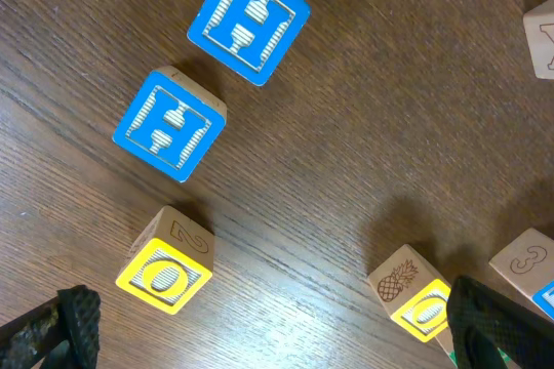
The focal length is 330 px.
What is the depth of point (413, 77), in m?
0.147
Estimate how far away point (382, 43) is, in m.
0.141
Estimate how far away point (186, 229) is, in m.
0.153
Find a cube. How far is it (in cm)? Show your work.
Pixel: (165, 272)
Edges: (145, 300), (196, 224)
Size in the image = sqrt((196 - 145)**2 + (300 - 224)**2) = 92 px
True size ~ 4.0 cm
Depth = focal length * true size / size in the image = 330 * 4.0 / 92 = 14.3 cm
